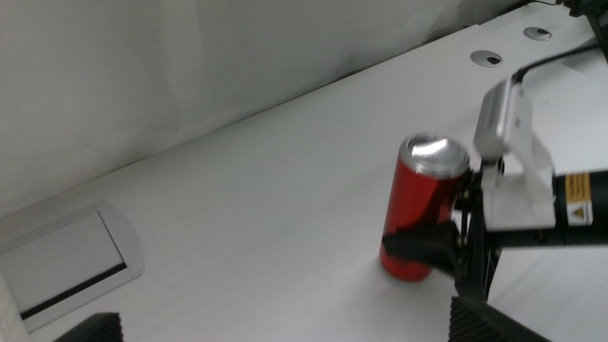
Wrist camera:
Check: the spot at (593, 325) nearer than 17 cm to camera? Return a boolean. False
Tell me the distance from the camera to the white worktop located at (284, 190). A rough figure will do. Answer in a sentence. The camera is 50 cm from the white worktop located at (284, 190).
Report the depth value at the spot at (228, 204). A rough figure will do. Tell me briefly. 49 cm from the camera.
